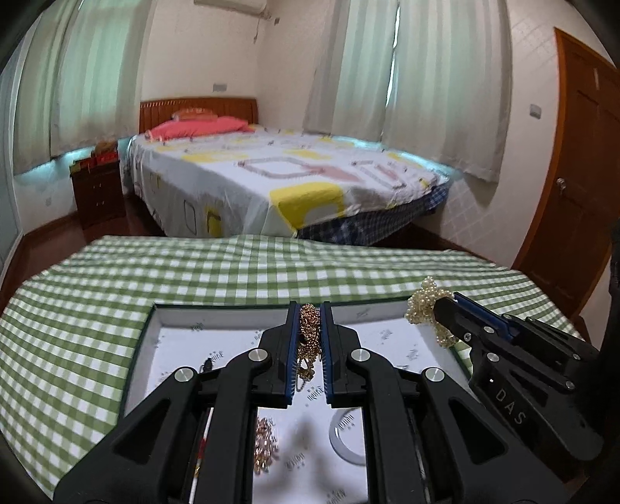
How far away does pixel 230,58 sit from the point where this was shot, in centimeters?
188.9
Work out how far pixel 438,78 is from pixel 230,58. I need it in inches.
83.7
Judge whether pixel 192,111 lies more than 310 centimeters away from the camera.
No
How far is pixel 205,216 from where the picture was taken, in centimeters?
63.6
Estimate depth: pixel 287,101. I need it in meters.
2.109
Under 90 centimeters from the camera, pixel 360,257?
Yes
